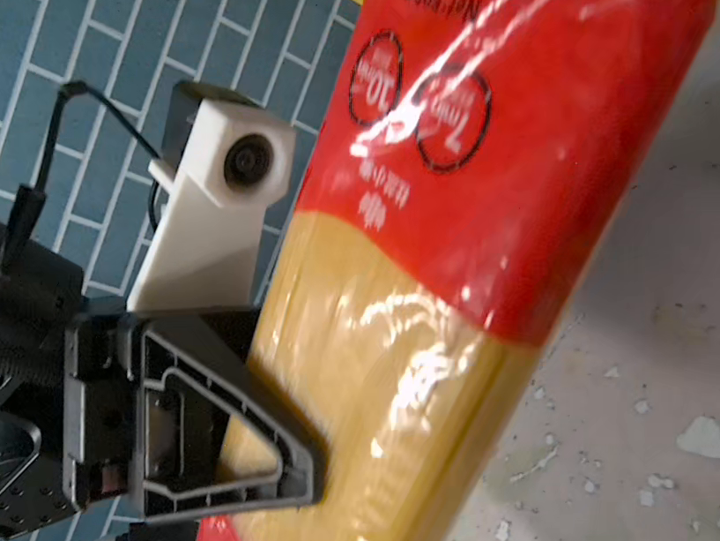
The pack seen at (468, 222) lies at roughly 4.7 inches from the camera.
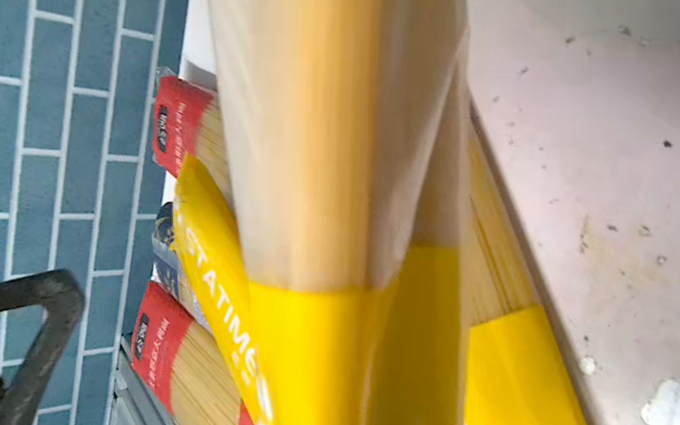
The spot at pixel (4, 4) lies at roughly 19.5 inches from the camera.
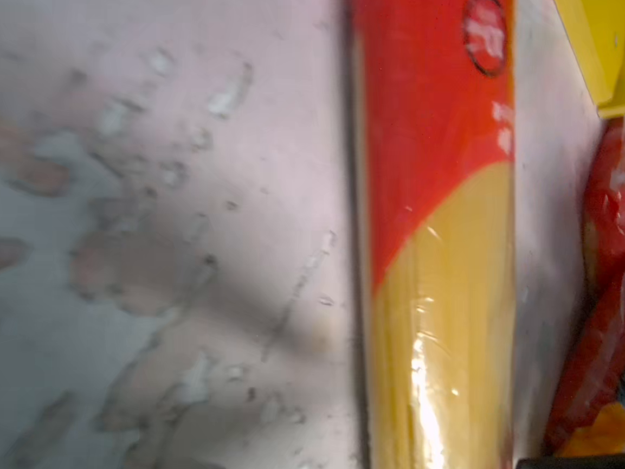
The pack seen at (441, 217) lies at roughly 4.2 inches from the camera.
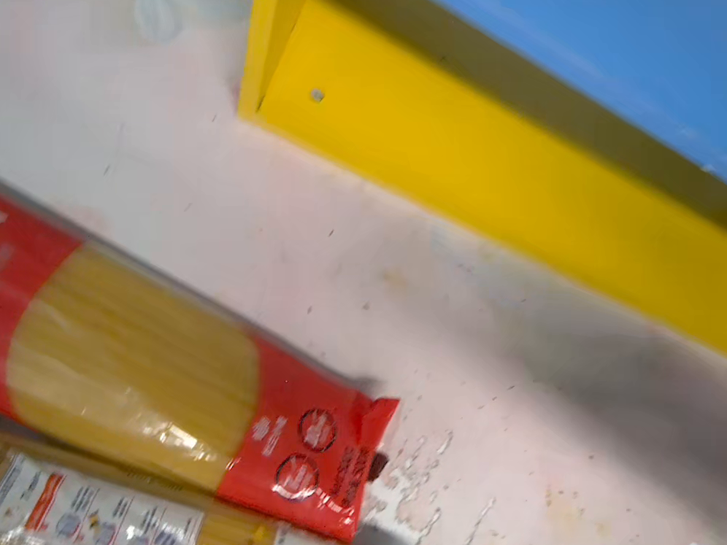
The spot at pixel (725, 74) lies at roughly 11.6 inches from the camera.
